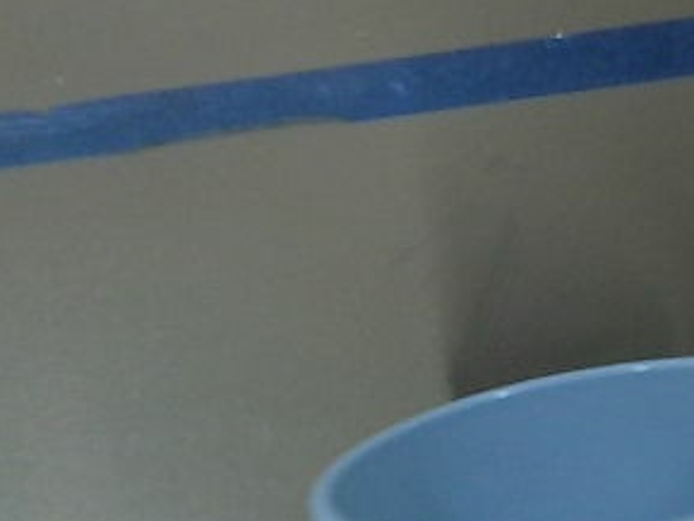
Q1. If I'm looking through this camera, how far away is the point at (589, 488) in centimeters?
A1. 17.9

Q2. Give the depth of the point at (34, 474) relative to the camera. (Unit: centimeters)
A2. 20.6

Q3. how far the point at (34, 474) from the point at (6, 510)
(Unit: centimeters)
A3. 0.8

